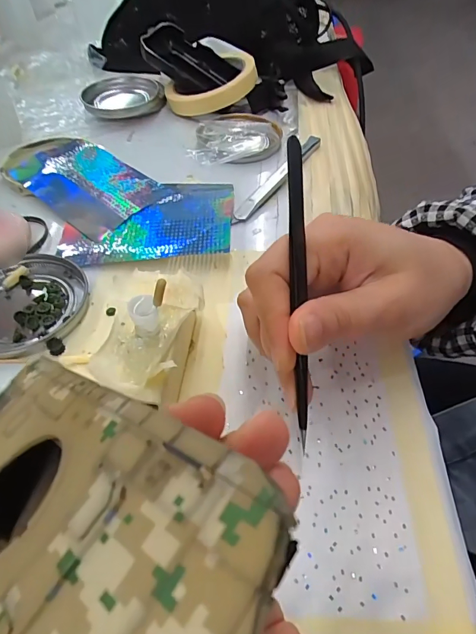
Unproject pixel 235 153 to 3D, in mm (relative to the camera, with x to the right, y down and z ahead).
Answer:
(-2, -144, 361)

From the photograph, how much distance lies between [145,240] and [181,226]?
0.092ft

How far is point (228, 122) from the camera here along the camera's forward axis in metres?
0.398

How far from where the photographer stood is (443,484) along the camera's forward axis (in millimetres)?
190

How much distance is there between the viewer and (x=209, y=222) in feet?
0.964

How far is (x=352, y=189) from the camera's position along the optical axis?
33.0cm

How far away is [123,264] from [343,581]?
215 millimetres

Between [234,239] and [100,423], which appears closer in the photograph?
[100,423]

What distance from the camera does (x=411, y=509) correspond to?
0.580 feet

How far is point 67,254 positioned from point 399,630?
275 millimetres

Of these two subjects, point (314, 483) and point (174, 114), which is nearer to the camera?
point (314, 483)

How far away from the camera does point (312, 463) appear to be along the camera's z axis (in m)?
0.190

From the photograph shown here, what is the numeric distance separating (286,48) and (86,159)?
0.895 ft

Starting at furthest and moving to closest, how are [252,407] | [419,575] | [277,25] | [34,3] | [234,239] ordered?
1. [34,3]
2. [277,25]
3. [234,239]
4. [252,407]
5. [419,575]

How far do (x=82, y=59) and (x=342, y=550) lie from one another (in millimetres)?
591

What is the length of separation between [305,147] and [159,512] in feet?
1.191

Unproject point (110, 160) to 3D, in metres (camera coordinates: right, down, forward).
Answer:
(-0.108, -0.133, 0.348)

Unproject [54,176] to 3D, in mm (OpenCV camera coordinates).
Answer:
(-146, -112, 328)

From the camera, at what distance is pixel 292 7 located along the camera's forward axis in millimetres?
506

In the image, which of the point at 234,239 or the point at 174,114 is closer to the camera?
the point at 234,239

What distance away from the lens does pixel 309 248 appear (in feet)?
0.589

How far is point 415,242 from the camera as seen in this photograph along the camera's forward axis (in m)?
0.194

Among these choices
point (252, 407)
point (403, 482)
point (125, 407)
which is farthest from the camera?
point (252, 407)
